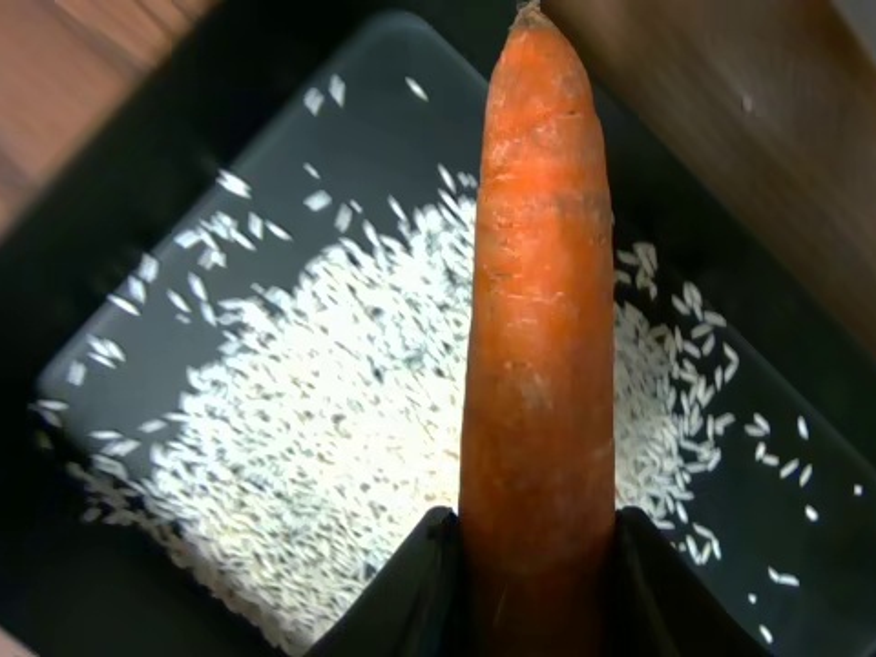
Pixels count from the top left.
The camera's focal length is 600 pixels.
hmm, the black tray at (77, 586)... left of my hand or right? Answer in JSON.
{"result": "left"}
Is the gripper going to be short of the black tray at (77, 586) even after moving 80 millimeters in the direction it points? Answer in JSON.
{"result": false}
